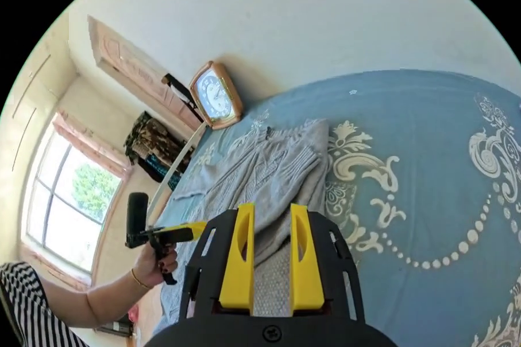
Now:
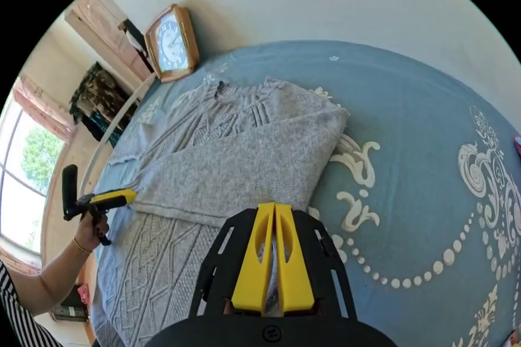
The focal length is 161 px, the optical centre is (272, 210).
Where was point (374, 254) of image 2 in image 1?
[404, 243]
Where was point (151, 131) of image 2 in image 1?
[214, 171]
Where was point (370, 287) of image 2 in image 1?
[404, 271]
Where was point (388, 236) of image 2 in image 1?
[414, 227]
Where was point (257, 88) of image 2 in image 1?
[299, 128]
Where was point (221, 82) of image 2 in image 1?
[268, 127]
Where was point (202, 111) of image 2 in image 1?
[258, 151]
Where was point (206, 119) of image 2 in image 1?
[263, 157]
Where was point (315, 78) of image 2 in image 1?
[342, 113]
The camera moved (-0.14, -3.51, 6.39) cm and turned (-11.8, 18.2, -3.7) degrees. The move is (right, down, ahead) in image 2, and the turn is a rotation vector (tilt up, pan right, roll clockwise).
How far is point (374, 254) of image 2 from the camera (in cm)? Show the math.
In image 1: (404, 243)
Lens distortion: too large to triangulate
Estimated depth ≈ 14.7 cm
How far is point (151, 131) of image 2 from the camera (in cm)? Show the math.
In image 1: (214, 171)
Lens distortion: too large to triangulate
Estimated depth ≈ 38.4 cm
